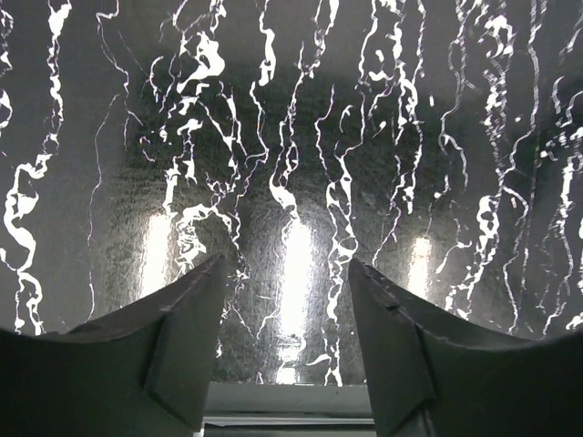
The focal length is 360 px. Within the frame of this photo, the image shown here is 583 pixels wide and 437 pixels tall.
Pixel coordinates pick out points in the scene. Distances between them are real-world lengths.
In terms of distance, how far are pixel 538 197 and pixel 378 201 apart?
0.186 meters

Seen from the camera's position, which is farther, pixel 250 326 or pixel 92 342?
pixel 250 326

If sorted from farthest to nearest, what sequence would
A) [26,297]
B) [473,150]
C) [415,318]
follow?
[473,150]
[26,297]
[415,318]

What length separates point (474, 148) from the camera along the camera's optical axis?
365 millimetres

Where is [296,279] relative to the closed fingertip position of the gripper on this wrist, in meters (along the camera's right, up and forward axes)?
(0.005, -0.034, 0.183)

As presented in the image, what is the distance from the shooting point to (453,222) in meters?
0.361

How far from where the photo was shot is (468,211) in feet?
1.195

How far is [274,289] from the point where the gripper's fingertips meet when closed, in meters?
0.185

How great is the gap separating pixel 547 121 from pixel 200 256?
39.1cm

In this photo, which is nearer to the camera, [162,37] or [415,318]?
[415,318]

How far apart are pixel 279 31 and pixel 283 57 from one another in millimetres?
25

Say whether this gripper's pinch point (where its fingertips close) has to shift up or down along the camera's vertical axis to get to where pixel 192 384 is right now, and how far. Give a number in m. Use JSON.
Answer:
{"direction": "down", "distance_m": 0.027}

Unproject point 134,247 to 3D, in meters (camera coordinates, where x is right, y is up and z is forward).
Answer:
(-0.137, -0.022, 0.306)

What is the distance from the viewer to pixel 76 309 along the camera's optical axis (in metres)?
0.298

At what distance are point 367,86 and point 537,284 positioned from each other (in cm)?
27.9

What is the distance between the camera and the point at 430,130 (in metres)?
0.356

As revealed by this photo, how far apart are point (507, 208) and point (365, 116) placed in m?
0.182

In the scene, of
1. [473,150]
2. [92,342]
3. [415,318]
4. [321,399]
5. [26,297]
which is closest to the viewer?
[92,342]

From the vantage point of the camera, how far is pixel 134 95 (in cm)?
30.5

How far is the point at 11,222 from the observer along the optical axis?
0.288 meters

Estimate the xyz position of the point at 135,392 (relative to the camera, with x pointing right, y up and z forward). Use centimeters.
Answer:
(-2.9, -3.2, 6.5)

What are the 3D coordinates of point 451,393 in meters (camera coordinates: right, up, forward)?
(0.026, -0.028, 0.057)

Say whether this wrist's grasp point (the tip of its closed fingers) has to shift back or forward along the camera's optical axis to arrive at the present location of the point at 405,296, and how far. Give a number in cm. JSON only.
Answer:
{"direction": "back", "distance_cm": 4.8}

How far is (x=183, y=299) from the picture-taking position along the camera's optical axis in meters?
0.096

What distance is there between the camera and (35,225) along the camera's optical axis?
29.2cm

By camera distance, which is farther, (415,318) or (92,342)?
(415,318)

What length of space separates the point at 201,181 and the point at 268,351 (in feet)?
0.548
